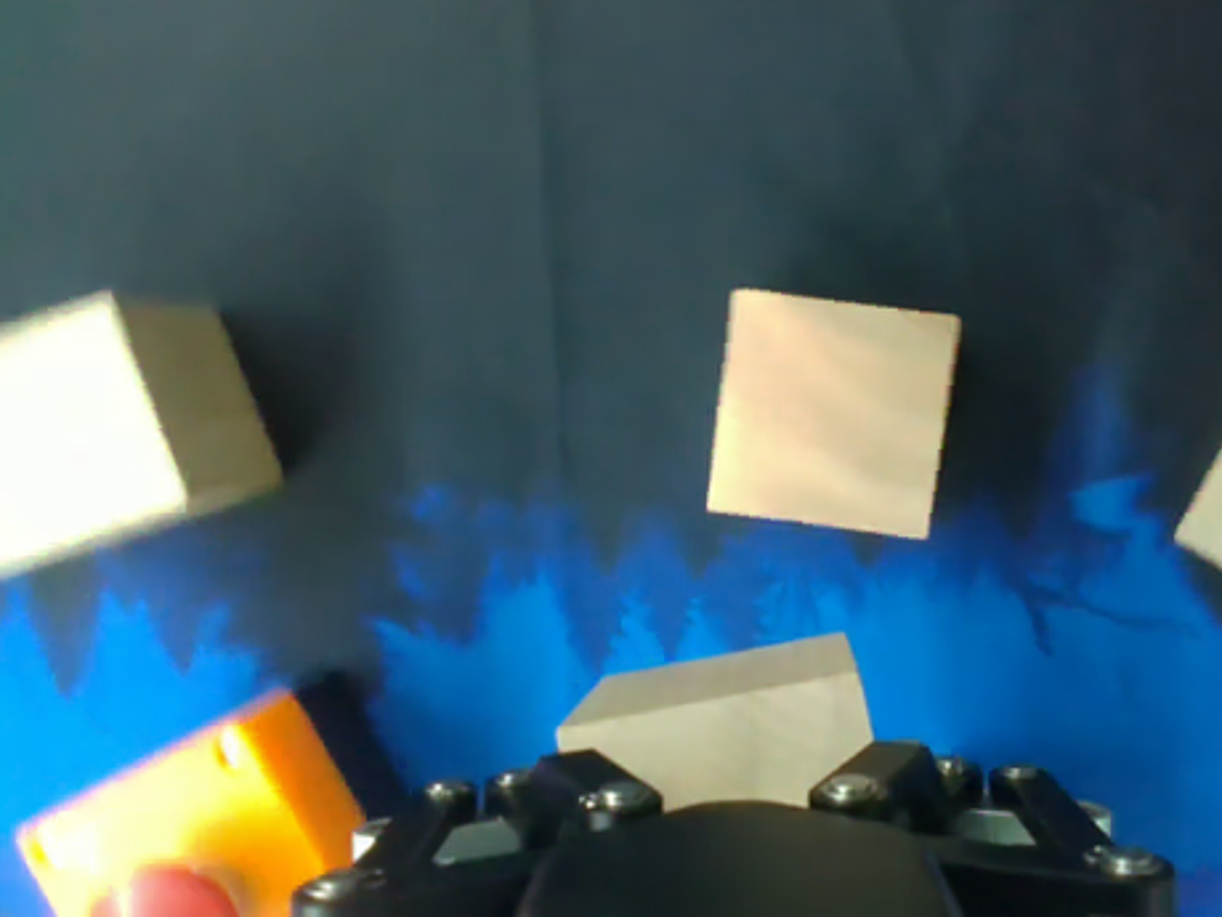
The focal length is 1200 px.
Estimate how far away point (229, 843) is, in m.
0.311
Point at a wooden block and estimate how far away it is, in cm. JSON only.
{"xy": [91, 413], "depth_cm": 30.9}
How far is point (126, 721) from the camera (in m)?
0.375
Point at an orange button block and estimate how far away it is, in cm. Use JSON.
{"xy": [232, 809], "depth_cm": 31.0}
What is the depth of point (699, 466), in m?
0.368
